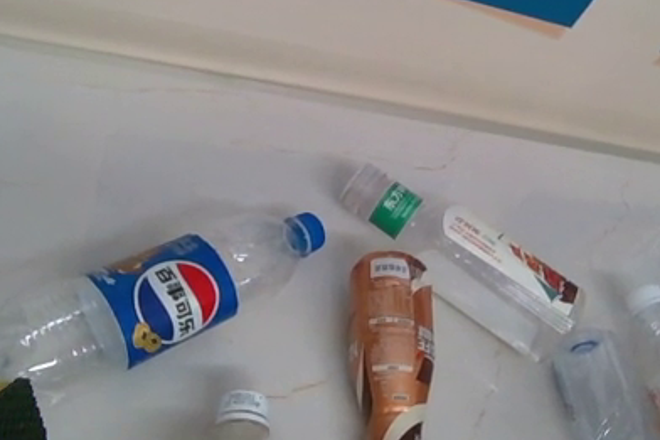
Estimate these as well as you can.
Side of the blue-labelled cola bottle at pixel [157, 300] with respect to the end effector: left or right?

left

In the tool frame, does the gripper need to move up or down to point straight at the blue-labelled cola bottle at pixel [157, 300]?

down

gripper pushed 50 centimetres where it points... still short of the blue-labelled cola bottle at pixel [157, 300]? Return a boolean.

false

